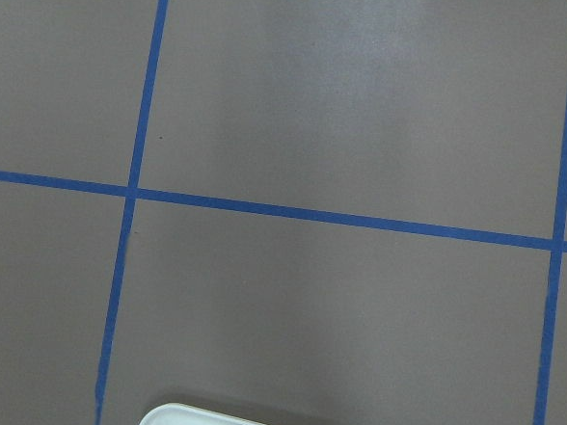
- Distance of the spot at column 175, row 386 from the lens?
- 421 mm
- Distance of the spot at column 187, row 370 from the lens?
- 421 mm
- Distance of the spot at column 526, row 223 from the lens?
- 404 mm
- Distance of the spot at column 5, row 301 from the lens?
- 441 mm
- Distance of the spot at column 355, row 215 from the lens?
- 419 mm
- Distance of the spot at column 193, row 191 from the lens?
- 433 mm
